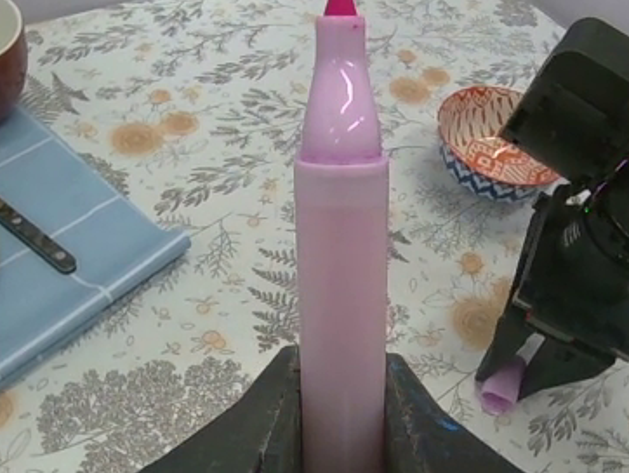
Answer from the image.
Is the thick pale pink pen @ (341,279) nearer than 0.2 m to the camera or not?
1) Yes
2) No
1)
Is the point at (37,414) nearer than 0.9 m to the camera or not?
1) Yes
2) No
1)
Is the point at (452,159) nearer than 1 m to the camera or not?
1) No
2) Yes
2)
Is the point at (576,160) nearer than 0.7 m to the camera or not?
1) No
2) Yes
2)
